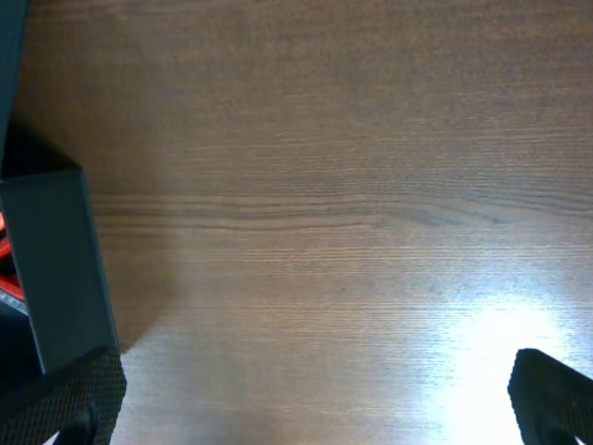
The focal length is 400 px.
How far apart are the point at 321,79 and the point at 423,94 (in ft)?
0.250

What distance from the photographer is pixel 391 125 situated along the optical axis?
301 mm

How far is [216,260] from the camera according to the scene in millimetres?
348

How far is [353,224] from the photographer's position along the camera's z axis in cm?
32.4

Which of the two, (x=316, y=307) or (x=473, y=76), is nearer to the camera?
(x=473, y=76)

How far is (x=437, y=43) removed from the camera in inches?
11.09

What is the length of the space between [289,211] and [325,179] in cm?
4.0

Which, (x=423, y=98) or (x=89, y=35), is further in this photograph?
(x=89, y=35)

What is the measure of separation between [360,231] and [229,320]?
14.3 cm

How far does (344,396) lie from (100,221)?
0.267 m

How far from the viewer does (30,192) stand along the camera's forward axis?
0.289 m

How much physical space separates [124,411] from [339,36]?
0.398 metres

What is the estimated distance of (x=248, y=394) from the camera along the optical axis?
1.249 ft

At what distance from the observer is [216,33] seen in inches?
11.84

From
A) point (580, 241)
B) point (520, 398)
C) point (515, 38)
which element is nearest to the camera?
point (520, 398)

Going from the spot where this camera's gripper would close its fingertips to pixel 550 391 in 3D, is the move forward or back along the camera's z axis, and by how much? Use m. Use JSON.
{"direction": "back", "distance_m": 0.018}

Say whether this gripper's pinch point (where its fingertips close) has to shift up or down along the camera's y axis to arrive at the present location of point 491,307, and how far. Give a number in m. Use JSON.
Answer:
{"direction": "down", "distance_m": 0.036}

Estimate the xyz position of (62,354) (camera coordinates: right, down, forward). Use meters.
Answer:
(-0.182, 0.102, 0.319)

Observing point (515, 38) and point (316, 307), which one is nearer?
point (515, 38)

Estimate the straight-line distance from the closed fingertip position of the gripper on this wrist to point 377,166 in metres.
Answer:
0.236

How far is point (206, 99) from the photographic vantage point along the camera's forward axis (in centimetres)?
31.4

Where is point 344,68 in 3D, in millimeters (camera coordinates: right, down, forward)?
(36, -114, 295)

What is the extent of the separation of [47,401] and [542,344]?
0.369m

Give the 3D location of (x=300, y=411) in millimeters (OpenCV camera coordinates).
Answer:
(4, 178, 378)

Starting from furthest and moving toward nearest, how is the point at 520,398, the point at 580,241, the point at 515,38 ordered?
the point at 580,241
the point at 515,38
the point at 520,398

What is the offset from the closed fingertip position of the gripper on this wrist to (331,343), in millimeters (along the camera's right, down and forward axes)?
(27, 72, 260)

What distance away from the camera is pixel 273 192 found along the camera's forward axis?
326 millimetres
